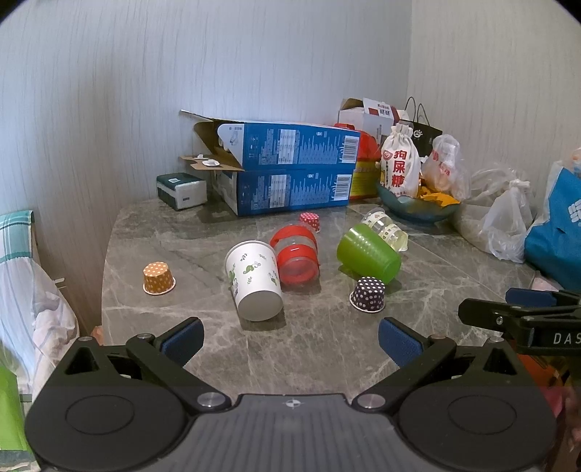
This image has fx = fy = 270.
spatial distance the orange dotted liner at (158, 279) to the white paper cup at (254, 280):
13.9 cm.
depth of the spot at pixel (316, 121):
82.8 cm.
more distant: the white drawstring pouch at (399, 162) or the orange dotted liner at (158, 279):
The white drawstring pouch.
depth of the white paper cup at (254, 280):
29.1 cm.
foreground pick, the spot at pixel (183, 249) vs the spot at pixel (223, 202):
The spot at pixel (183, 249).
